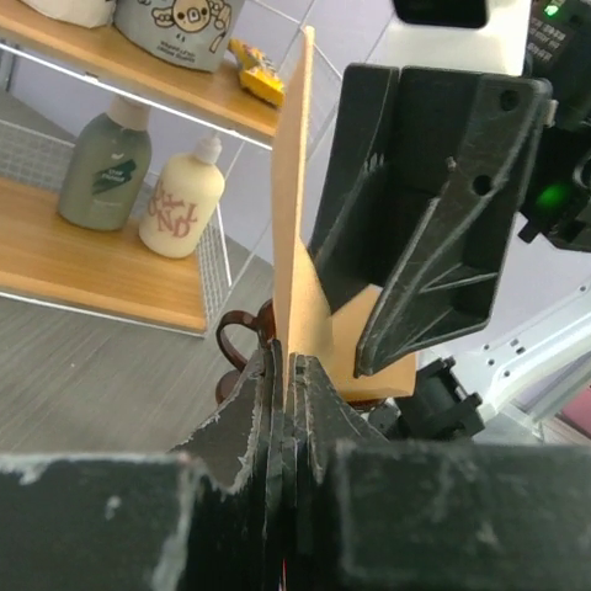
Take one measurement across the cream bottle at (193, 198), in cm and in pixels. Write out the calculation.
Real size ~ 7.3 cm
Edge pixels: (159, 182), (215, 208)
Size in the image = sqrt((215 - 159)**2 + (208 - 182)**2) = 62 px
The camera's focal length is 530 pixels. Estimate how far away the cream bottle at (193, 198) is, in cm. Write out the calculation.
Distance = focal length * real size / size in the image = 530 * 7.3 / 62 = 62.4 cm
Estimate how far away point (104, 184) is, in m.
0.61
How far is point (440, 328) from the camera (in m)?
0.22
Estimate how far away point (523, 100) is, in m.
0.19
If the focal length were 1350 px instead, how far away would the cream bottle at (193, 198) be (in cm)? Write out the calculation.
Distance = focal length * real size / size in the image = 1350 * 7.3 / 62 = 159.0 cm
